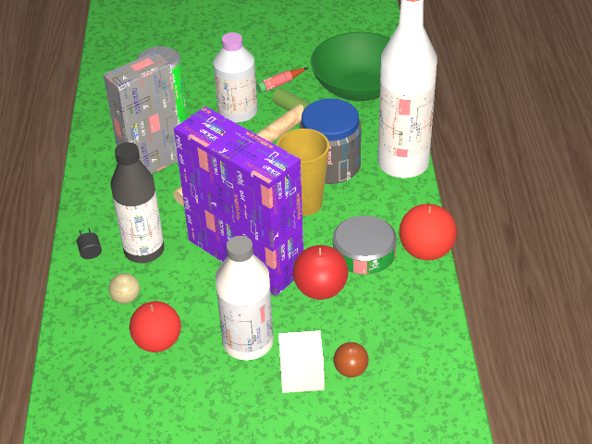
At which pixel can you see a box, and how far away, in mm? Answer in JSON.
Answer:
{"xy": [144, 109], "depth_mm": 1522}

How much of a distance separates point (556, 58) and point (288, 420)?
2136 millimetres

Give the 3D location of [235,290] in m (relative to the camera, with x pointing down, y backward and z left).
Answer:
(0.080, -1.265, 0.070)

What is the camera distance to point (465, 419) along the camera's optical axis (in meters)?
1.28

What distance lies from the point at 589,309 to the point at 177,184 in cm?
124.0

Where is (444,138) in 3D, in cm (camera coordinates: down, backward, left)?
(-22.4, -290.7, -39.7)

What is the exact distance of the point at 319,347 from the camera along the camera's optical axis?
1295 millimetres

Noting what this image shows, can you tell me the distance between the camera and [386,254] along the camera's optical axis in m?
1.43

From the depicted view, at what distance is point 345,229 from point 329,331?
0.503 ft

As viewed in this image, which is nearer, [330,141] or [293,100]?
[330,141]

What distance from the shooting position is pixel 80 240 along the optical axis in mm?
1473

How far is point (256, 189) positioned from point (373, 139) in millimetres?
385

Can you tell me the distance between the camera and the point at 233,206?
1.37m

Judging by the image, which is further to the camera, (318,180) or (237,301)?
(318,180)

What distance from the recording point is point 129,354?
136.0 cm

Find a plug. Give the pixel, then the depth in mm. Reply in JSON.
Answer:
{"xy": [89, 245], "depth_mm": 1464}

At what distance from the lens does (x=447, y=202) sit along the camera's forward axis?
8.955 feet

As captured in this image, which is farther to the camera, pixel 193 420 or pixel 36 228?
pixel 36 228

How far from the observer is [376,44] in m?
1.76
